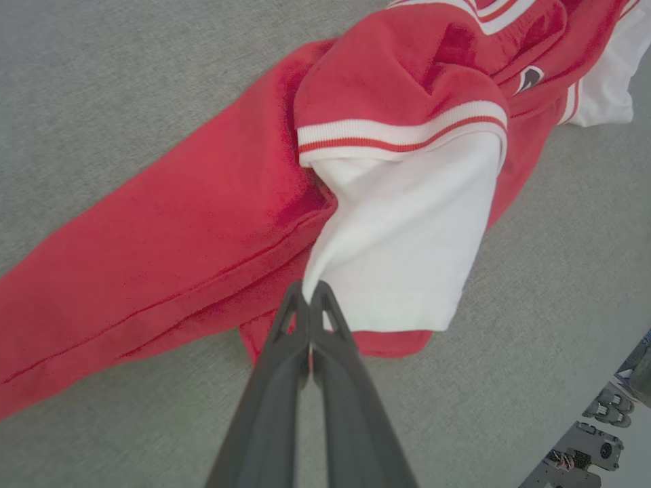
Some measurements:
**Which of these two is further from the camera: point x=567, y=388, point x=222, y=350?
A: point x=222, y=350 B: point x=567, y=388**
B

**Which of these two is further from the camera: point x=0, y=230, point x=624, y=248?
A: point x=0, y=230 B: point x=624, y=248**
B

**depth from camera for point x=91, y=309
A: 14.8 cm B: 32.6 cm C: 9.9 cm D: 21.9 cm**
A

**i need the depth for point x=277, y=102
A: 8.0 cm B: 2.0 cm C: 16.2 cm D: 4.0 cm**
C

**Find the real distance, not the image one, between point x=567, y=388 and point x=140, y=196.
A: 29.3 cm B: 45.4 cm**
A

